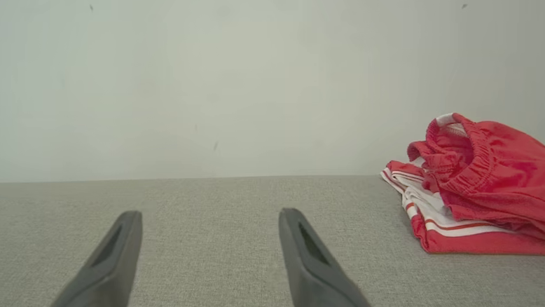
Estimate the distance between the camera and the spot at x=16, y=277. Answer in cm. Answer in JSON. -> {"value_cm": 24.6}
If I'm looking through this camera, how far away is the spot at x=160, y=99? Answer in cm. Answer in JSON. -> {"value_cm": 62.7}
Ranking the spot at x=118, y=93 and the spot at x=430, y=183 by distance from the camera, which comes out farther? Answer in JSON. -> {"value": "spot at x=118, y=93"}
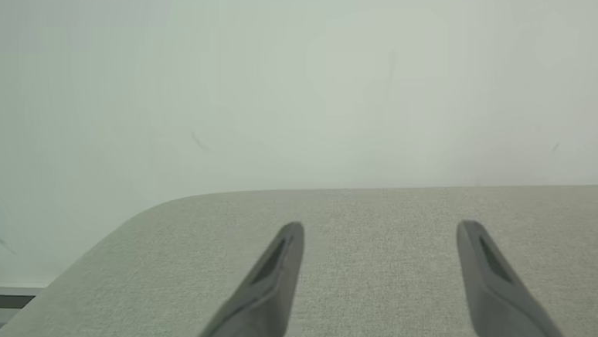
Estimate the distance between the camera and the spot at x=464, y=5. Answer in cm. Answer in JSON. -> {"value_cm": 54.3}
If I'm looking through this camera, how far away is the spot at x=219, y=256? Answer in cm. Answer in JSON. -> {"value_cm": 36.2}
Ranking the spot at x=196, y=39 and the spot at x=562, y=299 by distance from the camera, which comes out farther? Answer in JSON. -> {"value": "spot at x=196, y=39"}
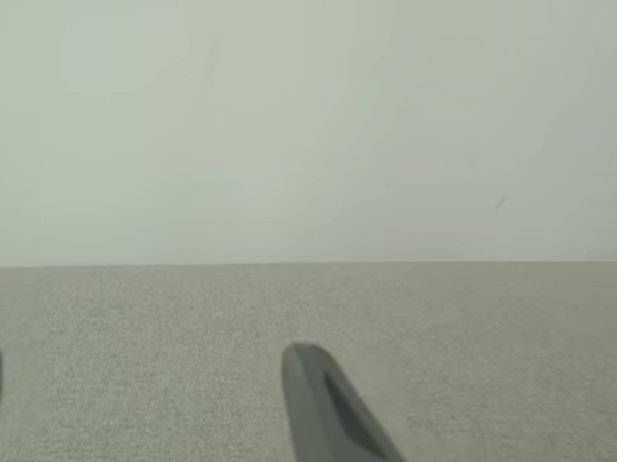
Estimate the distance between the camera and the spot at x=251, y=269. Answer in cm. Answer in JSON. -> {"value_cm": 49.0}
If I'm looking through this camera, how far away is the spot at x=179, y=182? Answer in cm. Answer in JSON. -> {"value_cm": 66.8}
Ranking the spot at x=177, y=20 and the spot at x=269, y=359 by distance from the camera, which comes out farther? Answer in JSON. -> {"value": "spot at x=177, y=20"}
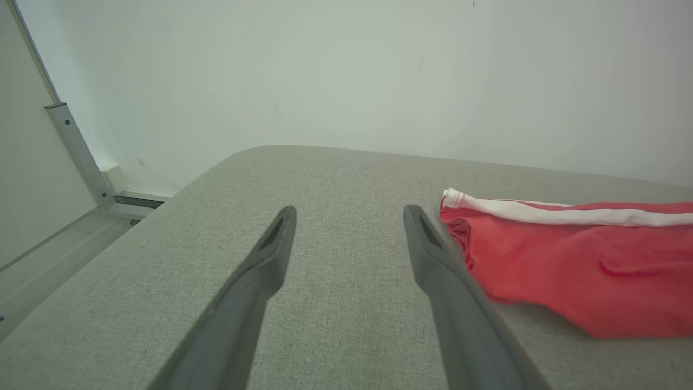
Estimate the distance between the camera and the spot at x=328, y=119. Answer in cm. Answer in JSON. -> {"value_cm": 63.6}
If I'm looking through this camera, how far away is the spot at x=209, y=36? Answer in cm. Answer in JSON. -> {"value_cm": 57.5}
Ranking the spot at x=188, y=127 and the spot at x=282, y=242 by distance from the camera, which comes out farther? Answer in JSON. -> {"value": "spot at x=188, y=127"}
